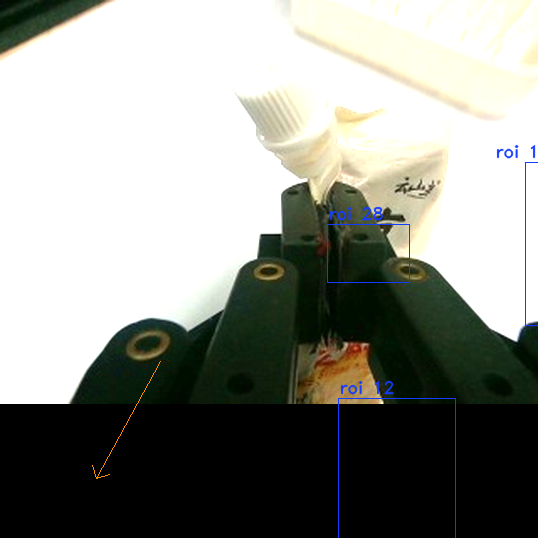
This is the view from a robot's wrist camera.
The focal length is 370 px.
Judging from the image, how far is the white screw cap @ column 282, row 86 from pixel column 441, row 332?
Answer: 61 mm.
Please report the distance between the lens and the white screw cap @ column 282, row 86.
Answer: 86 mm.
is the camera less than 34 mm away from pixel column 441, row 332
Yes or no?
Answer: No.
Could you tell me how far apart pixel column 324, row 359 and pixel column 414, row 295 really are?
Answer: 36 mm.
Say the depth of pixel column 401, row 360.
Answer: 65 mm.
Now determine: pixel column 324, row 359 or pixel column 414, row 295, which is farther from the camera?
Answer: Pixel column 324, row 359.
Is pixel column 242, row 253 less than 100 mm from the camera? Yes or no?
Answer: No.
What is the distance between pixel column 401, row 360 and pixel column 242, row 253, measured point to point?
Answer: 163 mm.
